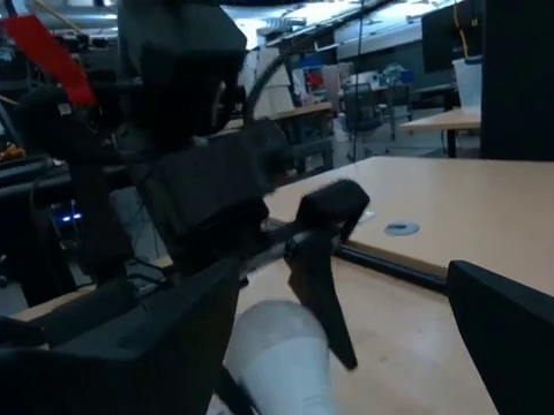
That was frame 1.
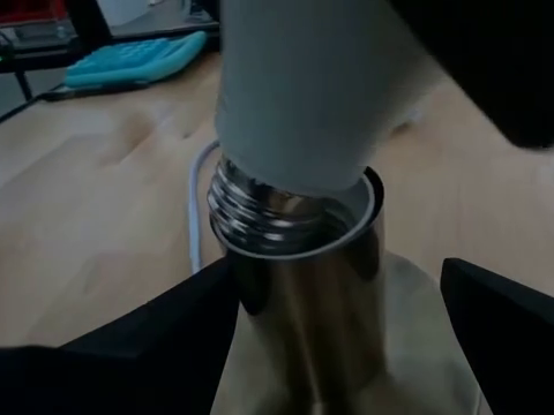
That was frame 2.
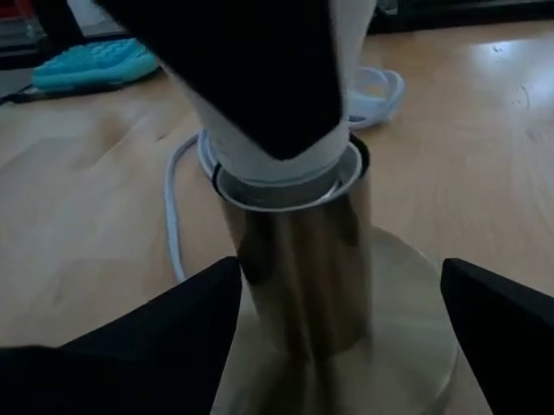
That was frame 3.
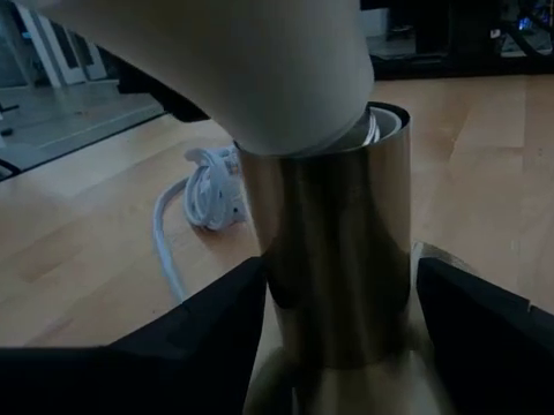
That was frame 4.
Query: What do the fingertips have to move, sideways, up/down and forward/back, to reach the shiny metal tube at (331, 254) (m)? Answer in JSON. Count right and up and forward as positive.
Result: {"right_m": -0.004, "up_m": 0.016, "forward_m": -0.019}
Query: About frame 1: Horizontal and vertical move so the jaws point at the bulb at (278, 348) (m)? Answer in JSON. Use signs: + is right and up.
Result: {"right_m": -0.024, "up_m": -0.076}
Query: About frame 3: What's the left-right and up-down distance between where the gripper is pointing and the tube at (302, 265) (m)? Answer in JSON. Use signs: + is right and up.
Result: {"right_m": -0.011, "up_m": 0.010}
